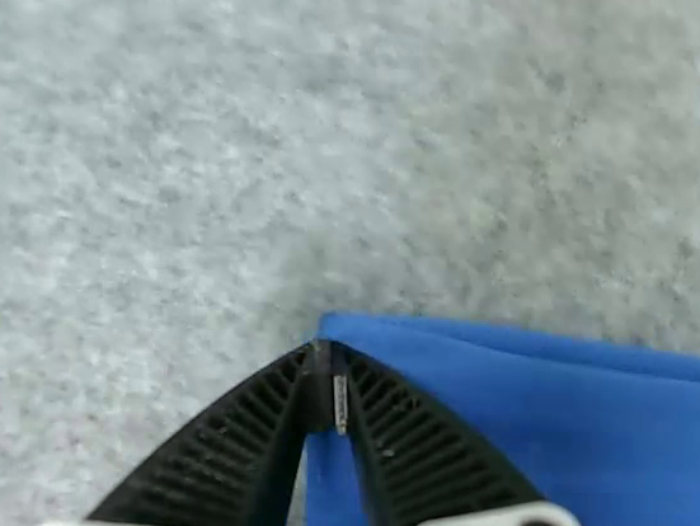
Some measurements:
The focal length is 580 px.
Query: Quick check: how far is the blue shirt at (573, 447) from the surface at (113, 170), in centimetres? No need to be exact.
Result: 11 centimetres
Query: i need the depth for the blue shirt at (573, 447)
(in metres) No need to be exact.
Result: 0.13 metres
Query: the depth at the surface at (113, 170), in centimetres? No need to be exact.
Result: 11 centimetres
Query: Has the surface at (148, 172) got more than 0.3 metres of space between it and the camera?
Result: no
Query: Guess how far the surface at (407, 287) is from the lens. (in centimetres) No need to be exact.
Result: 12 centimetres
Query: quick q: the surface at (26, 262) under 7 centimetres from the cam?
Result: no
